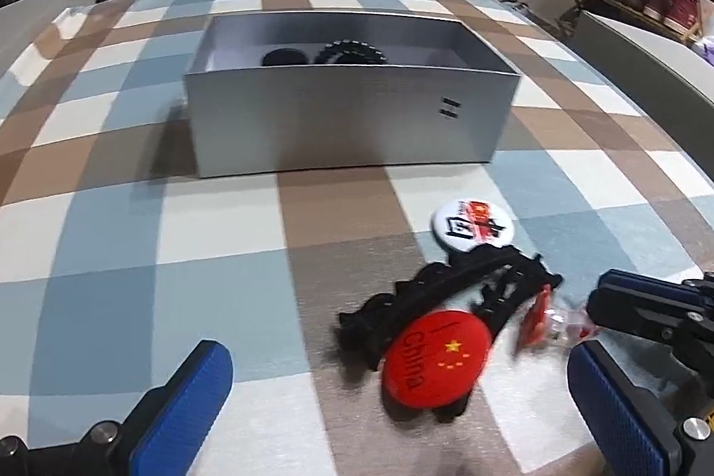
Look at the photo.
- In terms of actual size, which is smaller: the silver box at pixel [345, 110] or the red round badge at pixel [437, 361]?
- The red round badge
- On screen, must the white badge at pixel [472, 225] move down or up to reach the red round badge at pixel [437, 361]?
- Down
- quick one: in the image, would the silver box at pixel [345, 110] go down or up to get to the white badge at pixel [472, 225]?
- Down
